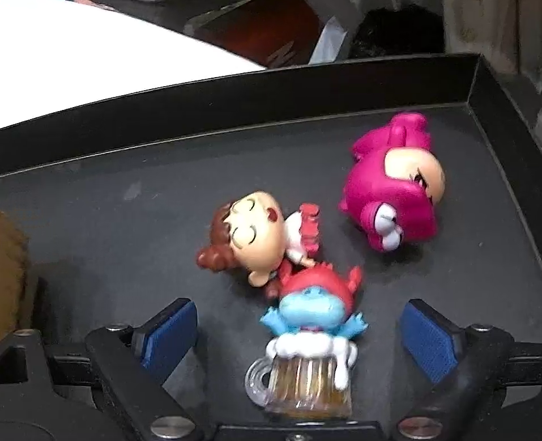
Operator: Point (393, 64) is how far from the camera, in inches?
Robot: 7.5 inches.
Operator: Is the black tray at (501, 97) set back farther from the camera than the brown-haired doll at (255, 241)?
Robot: Yes.
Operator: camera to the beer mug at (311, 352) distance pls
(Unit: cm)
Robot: 12.7 centimeters.
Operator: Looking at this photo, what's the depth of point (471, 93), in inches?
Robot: 7.8 inches.
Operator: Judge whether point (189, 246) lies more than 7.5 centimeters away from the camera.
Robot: Yes.
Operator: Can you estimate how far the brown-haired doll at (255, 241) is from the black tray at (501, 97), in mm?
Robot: 130 millimeters.
